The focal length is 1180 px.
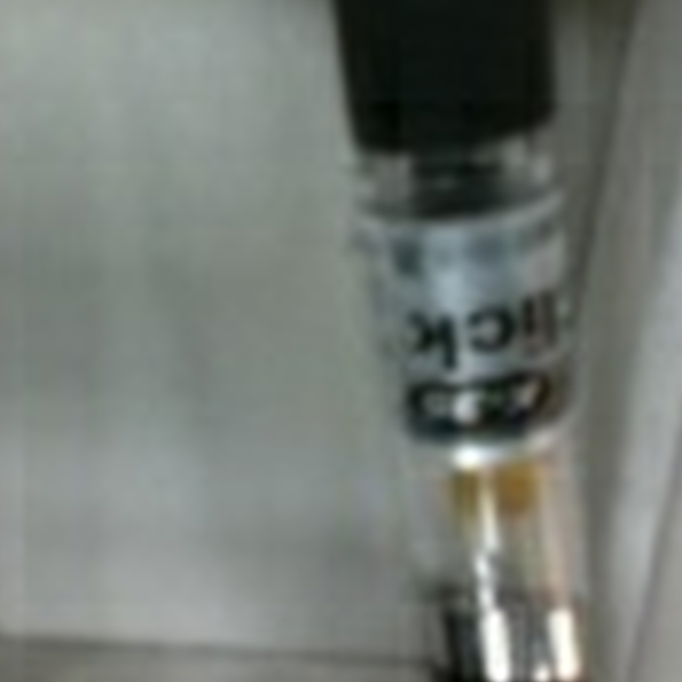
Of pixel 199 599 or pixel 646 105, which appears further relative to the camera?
pixel 199 599

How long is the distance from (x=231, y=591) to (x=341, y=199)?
4.0 cm

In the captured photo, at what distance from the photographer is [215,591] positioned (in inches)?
4.35

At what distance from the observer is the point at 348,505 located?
4.16 inches

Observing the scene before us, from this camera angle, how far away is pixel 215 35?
8.9 cm

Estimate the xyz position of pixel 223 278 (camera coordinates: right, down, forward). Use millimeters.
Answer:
(-10, -5, 98)

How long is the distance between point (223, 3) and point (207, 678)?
0.06 metres

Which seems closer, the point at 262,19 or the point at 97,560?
the point at 262,19

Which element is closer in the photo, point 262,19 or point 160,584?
point 262,19

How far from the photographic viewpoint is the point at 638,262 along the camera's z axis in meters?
0.08

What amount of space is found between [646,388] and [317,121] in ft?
0.10

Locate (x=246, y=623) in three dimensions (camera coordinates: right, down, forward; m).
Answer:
(-0.009, 0.027, 0.112)

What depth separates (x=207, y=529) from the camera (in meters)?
0.11

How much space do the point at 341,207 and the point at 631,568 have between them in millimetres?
36

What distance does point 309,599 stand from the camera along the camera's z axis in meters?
0.11

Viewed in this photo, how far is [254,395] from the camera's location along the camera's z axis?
10.2 centimetres

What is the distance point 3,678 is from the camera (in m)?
0.11
